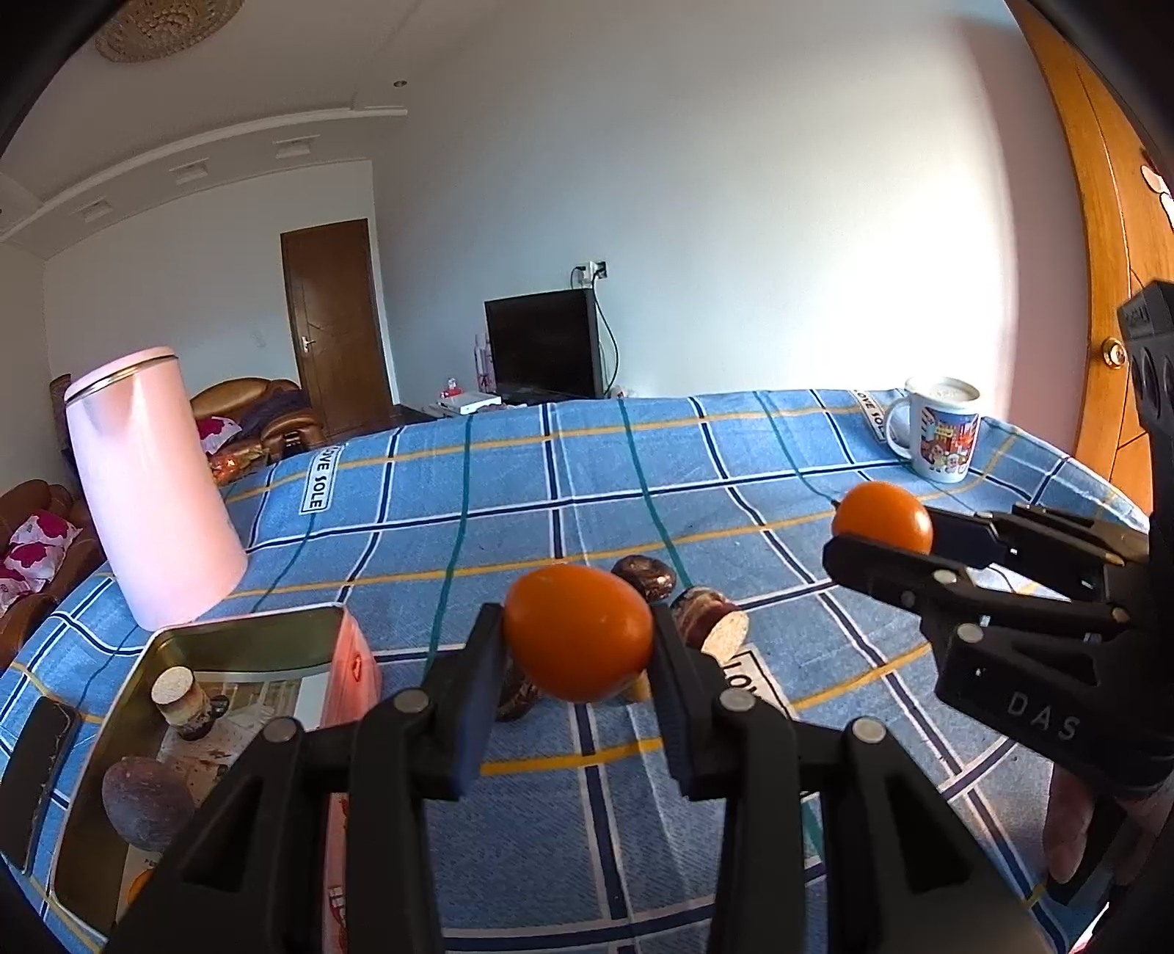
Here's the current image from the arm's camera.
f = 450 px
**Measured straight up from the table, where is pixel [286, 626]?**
It's 3.4 centimeters up.

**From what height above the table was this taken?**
The camera is at 17.0 centimeters.

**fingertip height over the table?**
The tips are 8.2 centimeters up.

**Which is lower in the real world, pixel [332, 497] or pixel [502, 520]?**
It's pixel [502, 520].

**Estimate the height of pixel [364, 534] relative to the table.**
Its height is 0.0 centimeters.

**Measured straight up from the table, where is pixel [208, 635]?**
It's 3.3 centimeters up.

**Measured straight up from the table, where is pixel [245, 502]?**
Its height is 2.6 centimeters.

